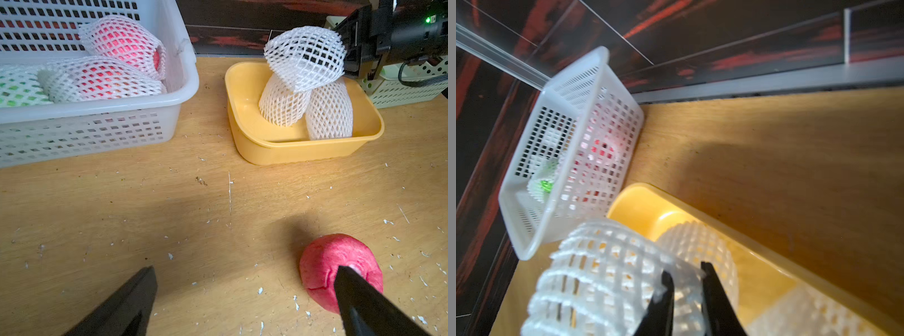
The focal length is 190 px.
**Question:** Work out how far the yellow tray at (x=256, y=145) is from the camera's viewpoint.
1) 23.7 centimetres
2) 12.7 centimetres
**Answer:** 1)

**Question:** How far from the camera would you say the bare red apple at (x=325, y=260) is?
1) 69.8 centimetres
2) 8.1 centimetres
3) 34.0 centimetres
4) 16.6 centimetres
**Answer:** 4)

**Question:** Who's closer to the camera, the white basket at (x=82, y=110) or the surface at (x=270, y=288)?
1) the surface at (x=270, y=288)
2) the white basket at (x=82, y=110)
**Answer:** 2)

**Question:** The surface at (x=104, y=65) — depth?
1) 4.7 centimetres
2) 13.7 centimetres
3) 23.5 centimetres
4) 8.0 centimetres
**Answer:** 3)

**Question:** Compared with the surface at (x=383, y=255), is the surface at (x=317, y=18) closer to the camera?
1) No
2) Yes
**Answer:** 1)

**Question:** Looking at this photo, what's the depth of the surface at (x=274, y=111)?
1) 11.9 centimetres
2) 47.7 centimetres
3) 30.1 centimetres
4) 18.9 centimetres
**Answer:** 3)

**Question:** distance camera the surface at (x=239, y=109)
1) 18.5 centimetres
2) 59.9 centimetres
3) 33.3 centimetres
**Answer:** 3)

